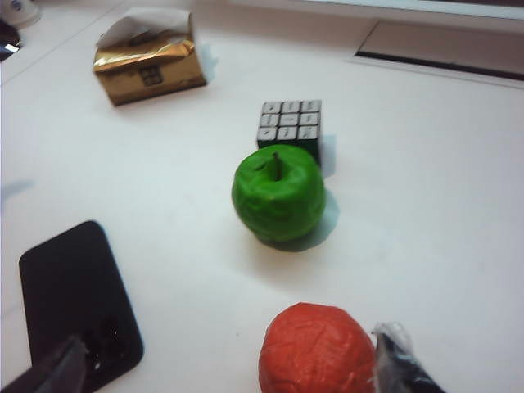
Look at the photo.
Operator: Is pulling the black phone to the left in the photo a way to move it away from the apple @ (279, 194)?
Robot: yes
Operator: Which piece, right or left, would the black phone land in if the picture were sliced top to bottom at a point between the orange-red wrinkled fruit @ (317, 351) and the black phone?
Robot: left
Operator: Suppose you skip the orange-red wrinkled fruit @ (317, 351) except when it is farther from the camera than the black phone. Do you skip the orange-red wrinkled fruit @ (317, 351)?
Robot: yes
